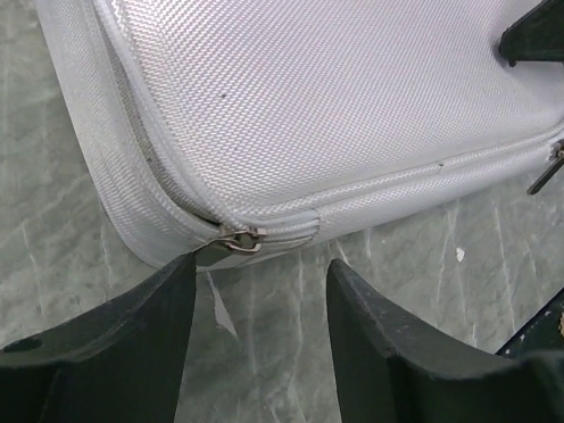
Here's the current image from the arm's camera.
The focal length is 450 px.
Depth check: which is nearer the camera, pixel 195,205 or pixel 98,416? -> pixel 98,416
If I'm looking through this camera, how far away is pixel 101,366? A rough figure will do. -> about 7 centimetres
Pixel 118,155 is how far from pixel 101,366? A rough figure will do. -> about 9 centimetres
Tell me the distance from the viewpoint to pixel 94,169. A rough figure will do. -> about 18 centimetres
Checking: how far is pixel 440,90 from my camera right now? A rough figure will do. -> about 19 centimetres
Judging from the image, how far is pixel 98,416 from pixel 94,169? A rough figure will do. -> about 13 centimetres
From the camera, how far is pixel 9,160? A rough figure will do. -> about 19 centimetres
Pixel 118,155 — depth? A rough figure will do. -> about 14 centimetres
